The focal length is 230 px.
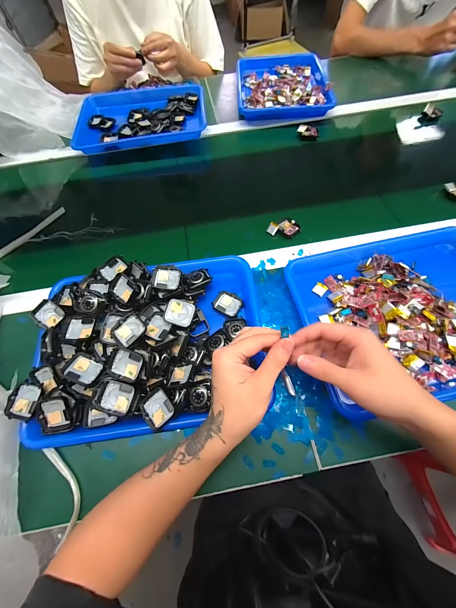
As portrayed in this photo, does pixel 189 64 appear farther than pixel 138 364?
Yes

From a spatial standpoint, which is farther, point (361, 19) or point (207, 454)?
point (361, 19)

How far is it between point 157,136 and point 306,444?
2.267 ft

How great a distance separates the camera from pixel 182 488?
0.745 ft

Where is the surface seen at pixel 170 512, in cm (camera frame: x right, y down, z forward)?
(-5.7, 20.4, 22.7)

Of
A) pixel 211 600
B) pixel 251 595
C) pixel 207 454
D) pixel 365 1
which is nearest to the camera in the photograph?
pixel 207 454

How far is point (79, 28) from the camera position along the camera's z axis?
65.9cm

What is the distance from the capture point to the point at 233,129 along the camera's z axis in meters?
0.610

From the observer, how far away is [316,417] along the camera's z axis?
1.023 ft

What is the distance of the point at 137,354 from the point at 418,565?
0.393 meters

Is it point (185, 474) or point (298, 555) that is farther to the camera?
point (298, 555)

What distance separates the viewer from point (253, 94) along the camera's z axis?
58.5 cm

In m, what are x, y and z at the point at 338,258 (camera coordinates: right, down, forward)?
(0.192, -0.080, 0.403)

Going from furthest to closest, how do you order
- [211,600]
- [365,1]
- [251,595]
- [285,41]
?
[285,41] → [365,1] → [211,600] → [251,595]

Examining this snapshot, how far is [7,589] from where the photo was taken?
0.269 meters

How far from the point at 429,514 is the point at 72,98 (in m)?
1.673

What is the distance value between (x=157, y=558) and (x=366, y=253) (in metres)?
1.122

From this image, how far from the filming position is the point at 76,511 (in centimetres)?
27.5

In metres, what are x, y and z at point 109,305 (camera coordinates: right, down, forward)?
(-0.171, 0.003, 0.335)

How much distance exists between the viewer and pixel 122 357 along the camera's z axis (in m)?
0.302

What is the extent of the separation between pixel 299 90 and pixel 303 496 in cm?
93.1

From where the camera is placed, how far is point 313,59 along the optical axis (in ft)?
2.213

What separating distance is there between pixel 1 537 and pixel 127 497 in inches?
8.22
